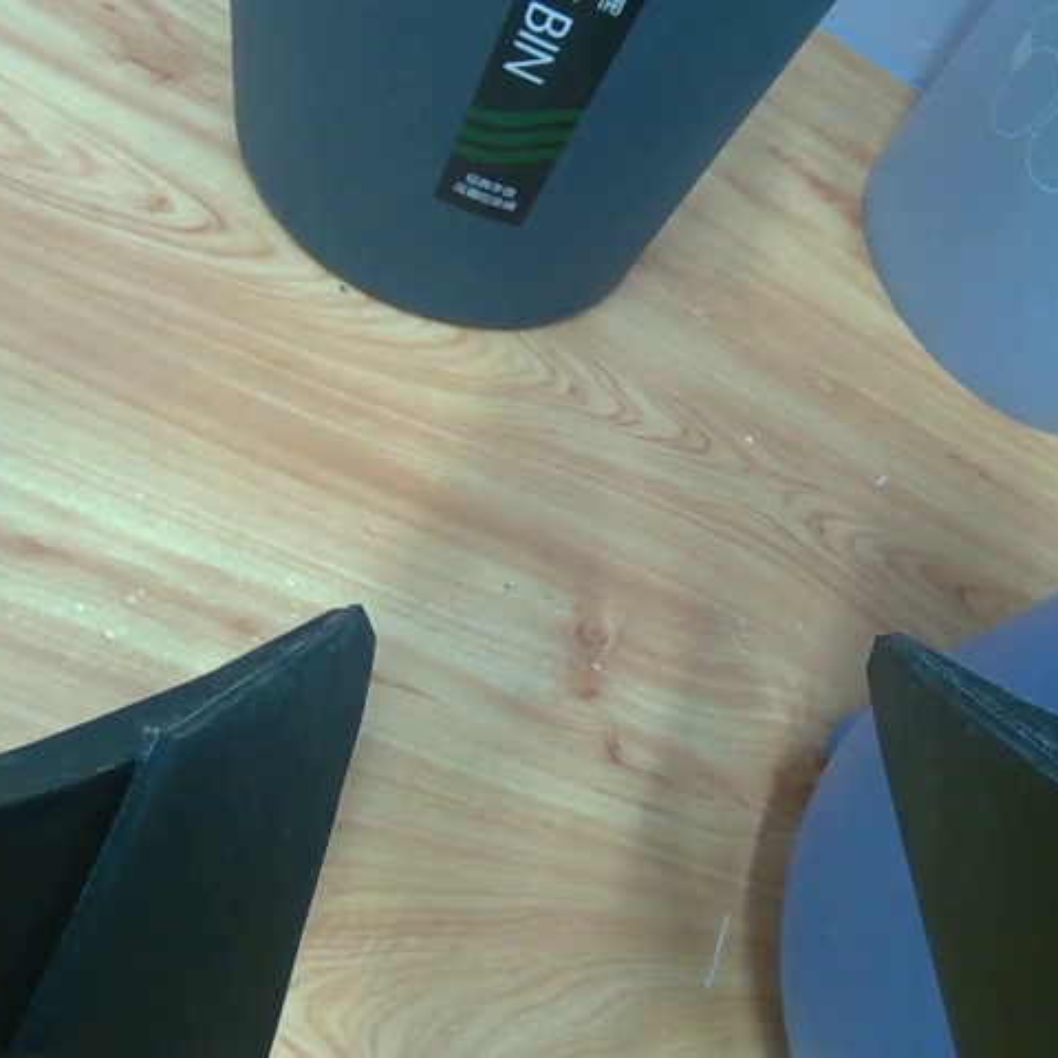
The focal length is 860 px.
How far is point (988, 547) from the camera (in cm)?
37.3
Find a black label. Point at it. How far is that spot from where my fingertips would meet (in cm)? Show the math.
Where the fingertips would meet: pixel (617, 644), depth: about 14.9 cm
Black label: pixel (556, 49), depth: about 20.1 cm
Forward = object depth - fingertip depth = 20.1 - 14.9 = 5.2 cm
Right of the fingertips: about -1.5 cm
Down from the fingertips: about -13.3 cm
Distance = sqrt(forward^2 + right^2 + down^2) = sqrt(5.2^2 + (-1.5)^2 + (-13.3)^2) = 14.4 cm
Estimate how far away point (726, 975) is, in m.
0.25
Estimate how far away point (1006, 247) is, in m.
0.36
